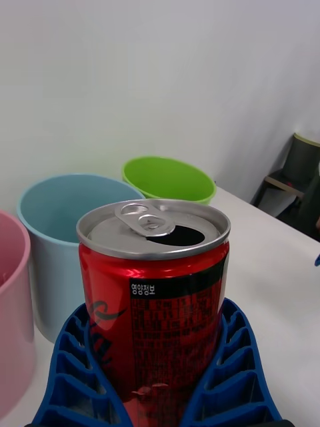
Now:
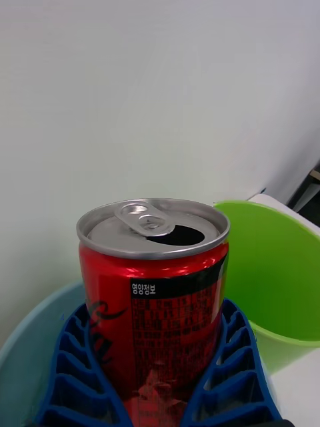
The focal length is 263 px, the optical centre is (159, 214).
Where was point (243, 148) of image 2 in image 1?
[179, 139]
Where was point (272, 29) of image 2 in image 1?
[177, 62]
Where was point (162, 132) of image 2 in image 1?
[112, 117]
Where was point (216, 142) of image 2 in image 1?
[154, 130]
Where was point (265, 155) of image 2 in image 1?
[203, 149]
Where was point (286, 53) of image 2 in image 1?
[194, 76]
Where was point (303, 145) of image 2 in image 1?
[242, 149]
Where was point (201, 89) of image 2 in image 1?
[134, 94]
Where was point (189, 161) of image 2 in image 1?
[135, 140]
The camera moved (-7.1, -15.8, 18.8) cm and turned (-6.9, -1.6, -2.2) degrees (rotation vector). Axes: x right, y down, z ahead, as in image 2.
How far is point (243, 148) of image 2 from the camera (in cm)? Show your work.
Match in image 1: (179, 139)
Lens distortion: small
With the camera's turn undone = (179, 139) rotated by (6.9, 1.6, 2.2) degrees = (191, 104)
Parallax in x = 191 - 243 = -52 px
Pixels from centre = 191 - 159 = 32 px
Depth = (focal length × move right - pixels from centre × move ahead) / parallax = (263 × (-7.1) - 32 × 18.8) / (-52) = (-1867.3 - 601.6) / (-52) = -2468.9 / (-52) = 47.5 cm
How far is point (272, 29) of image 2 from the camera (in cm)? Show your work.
Match in image 1: (177, 62)
Lens distortion: small
With the camera's turn undone = (177, 62) rotated by (6.9, 1.6, 2.2) degrees = (193, 17)
Parallax in x = 193 - 272 = -79 px
Pixels from centre = 193 - 159 = 34 px
Depth = (focal length × move right - pixels from centre × move ahead) / parallax = (263 × (-7.1) - 34 × 18.8) / (-79) = (-1867.3 - 639.2) / (-79) = -2506.5 / (-79) = 31.7 cm
